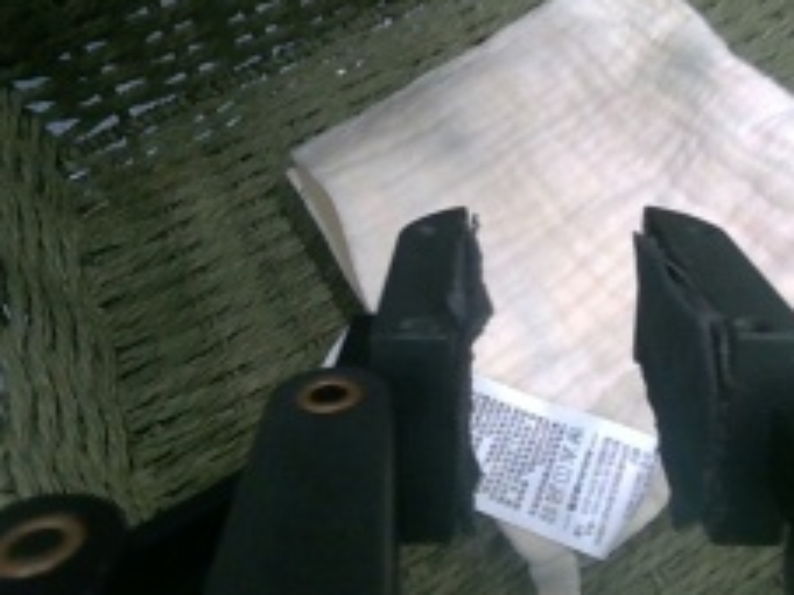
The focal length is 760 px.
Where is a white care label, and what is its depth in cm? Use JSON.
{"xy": [557, 460], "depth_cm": 17.4}
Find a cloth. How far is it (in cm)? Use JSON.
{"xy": [627, 159], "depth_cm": 22.8}
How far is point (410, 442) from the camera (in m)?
0.077
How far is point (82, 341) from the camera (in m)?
0.212
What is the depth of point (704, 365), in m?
0.077
